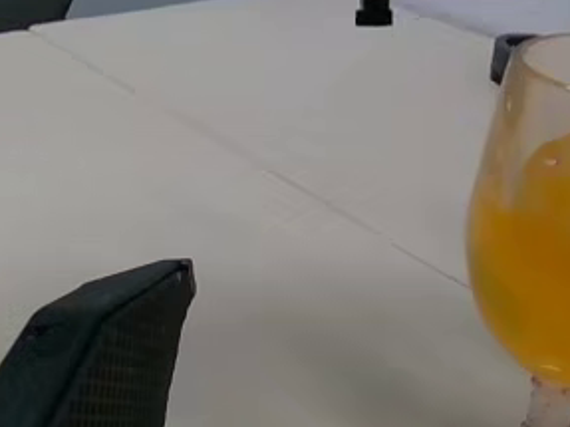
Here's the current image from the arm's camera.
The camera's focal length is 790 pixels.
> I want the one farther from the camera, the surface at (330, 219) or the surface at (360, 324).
The surface at (330, 219).
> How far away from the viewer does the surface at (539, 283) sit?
Approx. 195 mm.
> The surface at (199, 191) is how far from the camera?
Approx. 485 mm.
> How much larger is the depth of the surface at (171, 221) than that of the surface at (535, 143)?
Approx. 267 mm.
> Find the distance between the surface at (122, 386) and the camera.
Approx. 80 mm.
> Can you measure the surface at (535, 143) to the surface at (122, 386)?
Approx. 137 mm.
